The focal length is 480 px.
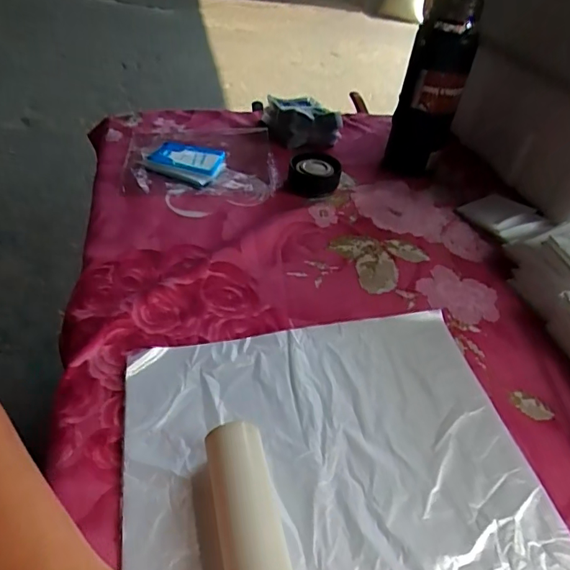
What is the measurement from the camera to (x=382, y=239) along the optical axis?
1.814 ft

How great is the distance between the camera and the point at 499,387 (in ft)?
1.395

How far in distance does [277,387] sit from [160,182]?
339mm

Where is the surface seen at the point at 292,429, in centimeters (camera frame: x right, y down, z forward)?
(0.6, 11.3, 37.1)

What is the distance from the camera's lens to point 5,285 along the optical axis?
1.280 m

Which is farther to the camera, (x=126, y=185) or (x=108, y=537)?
(x=126, y=185)

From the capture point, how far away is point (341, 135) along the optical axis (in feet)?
2.296

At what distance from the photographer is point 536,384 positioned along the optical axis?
1.401ft

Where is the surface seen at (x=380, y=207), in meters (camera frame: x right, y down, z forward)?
(0.119, -0.096, 0.588)

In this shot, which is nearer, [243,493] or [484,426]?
[243,493]

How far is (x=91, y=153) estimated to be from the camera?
1488 millimetres

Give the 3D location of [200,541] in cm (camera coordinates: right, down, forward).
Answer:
(-5.5, 16.6, 30.8)

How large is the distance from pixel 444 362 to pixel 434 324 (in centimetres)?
4.3

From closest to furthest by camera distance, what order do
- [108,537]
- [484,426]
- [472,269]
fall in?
1. [108,537]
2. [484,426]
3. [472,269]

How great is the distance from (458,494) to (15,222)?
4.475 feet

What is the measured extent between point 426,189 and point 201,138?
320 mm

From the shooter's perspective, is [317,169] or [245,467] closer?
[245,467]

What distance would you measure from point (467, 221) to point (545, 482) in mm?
324

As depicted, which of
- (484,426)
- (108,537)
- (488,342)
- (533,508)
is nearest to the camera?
(108,537)

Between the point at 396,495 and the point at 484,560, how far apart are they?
6.6cm

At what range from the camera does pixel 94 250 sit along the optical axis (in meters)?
0.508

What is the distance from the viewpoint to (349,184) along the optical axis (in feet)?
2.054

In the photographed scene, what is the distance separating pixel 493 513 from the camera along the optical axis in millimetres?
339
